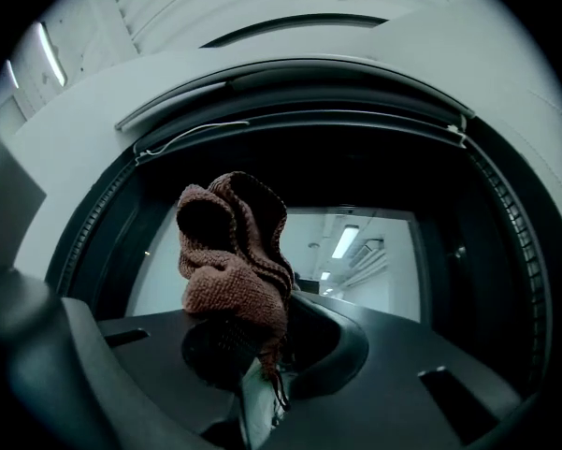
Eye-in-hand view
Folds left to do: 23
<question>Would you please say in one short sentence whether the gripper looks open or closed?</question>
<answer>The gripper looks closed on the item it is holding.</answer>
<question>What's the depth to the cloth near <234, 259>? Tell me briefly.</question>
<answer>It's roughly 0.065 meters from the lens.</answer>
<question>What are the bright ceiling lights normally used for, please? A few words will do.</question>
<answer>Lighting the room</answer>
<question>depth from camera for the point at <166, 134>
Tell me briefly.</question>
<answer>Looks like 0.214 meters.</answer>
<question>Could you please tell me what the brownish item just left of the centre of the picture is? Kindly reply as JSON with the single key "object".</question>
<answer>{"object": "cloth"}</answer>
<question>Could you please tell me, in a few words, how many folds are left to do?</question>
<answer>23 folds</answer>
